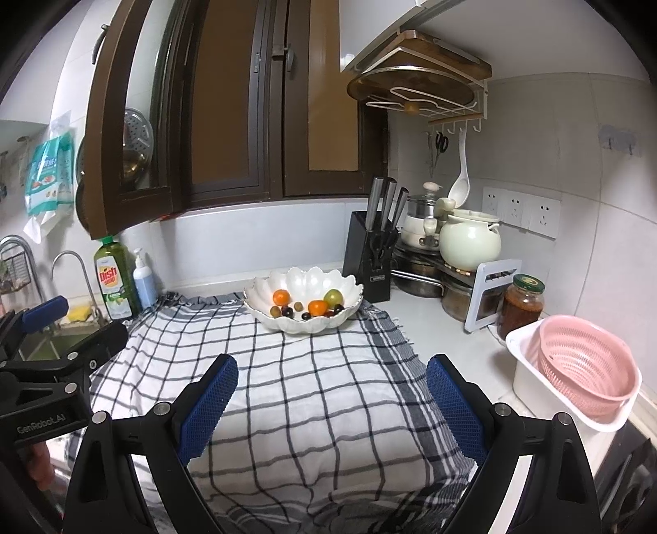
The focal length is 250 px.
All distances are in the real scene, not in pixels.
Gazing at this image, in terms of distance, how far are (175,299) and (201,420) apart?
26.82 inches

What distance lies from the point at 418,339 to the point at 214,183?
0.757 meters

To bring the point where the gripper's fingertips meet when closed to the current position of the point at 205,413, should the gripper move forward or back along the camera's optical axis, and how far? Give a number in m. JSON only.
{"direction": "back", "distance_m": 0.050}

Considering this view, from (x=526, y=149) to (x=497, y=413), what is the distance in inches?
26.49

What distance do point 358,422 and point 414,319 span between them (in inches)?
13.03

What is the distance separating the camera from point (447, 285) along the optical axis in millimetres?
578

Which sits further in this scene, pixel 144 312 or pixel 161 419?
pixel 144 312

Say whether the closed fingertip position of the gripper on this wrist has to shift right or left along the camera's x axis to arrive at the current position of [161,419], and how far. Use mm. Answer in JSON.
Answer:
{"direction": "left", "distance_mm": 61}

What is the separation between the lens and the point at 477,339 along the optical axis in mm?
495

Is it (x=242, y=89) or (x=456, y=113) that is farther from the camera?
(x=242, y=89)

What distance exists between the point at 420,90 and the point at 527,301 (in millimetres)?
528

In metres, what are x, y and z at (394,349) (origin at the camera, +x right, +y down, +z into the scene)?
(0.123, 0.132, 0.482)

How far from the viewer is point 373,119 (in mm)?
719

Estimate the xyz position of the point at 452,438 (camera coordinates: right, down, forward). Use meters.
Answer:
(0.168, 0.217, 0.276)

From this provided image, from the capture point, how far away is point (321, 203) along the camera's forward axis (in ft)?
2.354

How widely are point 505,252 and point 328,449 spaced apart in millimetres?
628

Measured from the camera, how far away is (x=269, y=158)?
681 millimetres

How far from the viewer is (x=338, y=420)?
32.8 centimetres

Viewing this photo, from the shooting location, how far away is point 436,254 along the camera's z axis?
0.635m

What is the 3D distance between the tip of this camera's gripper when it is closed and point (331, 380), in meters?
0.307

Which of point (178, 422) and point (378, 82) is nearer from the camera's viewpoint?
point (178, 422)

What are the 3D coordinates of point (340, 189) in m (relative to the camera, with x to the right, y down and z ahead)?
(0.027, -0.303, 0.783)

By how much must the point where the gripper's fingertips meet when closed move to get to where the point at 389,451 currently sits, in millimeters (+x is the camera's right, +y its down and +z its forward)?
(74, 185, 144)

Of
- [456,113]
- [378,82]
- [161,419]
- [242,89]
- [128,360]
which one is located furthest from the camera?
[242,89]

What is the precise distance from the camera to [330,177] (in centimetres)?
75.8

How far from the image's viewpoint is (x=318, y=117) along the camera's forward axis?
0.682m

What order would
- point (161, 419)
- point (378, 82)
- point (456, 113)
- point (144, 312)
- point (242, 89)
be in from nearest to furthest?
1. point (161, 419)
2. point (378, 82)
3. point (456, 113)
4. point (144, 312)
5. point (242, 89)
